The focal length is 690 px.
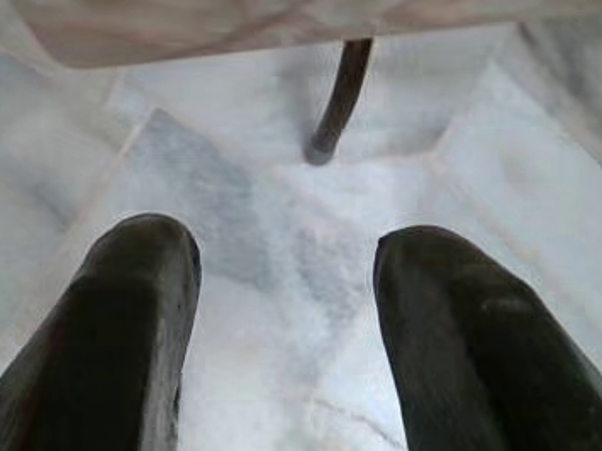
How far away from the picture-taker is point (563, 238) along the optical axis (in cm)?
71.5

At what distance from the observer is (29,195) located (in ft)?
2.08

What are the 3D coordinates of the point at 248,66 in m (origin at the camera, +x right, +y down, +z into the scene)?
(-0.052, -0.155, 0.661)

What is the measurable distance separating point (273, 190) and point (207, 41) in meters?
0.32

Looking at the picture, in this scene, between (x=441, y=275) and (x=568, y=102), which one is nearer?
(x=441, y=275)

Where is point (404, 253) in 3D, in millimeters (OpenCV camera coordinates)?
(14, 4, 98)

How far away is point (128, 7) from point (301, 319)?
430 millimetres

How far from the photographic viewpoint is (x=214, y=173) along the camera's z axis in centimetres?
65.9

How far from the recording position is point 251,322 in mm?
665

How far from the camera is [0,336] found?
631 mm

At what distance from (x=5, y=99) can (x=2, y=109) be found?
0.034 feet

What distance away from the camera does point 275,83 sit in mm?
666

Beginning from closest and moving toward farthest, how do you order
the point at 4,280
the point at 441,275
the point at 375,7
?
the point at 441,275 < the point at 375,7 < the point at 4,280

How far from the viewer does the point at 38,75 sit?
632mm

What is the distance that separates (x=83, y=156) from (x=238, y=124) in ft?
0.50

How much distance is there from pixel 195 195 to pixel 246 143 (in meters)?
0.07

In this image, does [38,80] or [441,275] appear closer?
[441,275]

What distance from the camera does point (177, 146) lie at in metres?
0.65

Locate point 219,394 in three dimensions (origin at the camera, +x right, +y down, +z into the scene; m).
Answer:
(-0.080, 0.162, 0.660)

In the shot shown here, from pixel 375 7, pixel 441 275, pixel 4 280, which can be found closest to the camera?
pixel 441 275

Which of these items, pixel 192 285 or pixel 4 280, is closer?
pixel 192 285

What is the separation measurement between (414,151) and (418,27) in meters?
0.31

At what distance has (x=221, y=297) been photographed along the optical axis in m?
0.66
